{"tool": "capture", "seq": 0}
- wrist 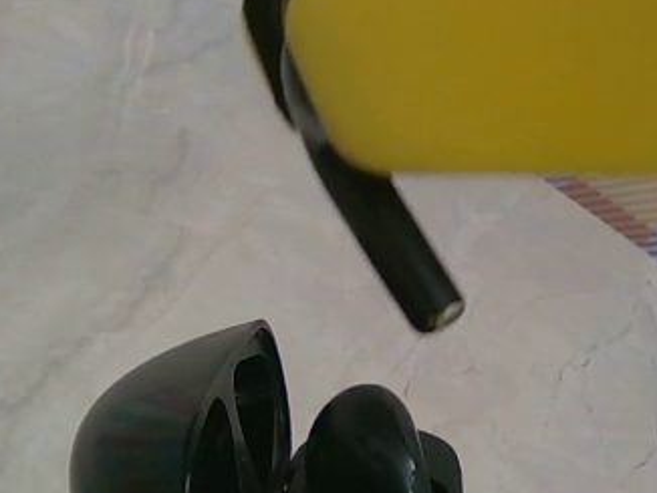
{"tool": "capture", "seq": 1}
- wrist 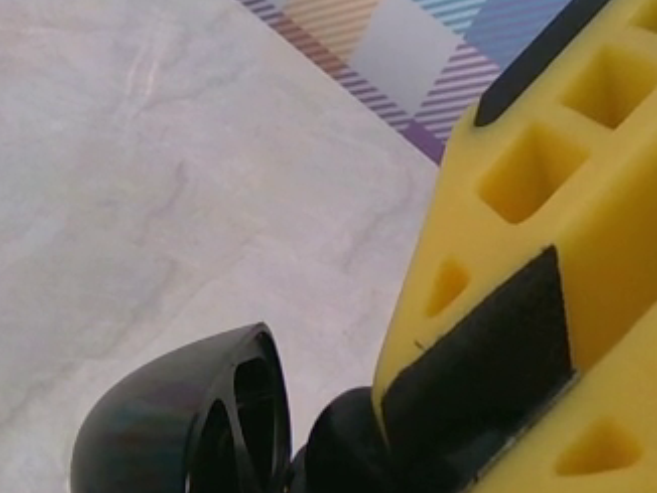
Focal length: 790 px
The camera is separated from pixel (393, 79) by 0.782m.
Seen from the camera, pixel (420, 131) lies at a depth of 0.783m.
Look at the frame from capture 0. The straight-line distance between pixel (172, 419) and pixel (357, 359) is 0.348m.
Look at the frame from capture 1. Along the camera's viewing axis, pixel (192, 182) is 0.517m out.
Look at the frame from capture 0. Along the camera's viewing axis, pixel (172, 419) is 0.068m out.
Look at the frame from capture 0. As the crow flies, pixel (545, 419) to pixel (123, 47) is 0.370m.
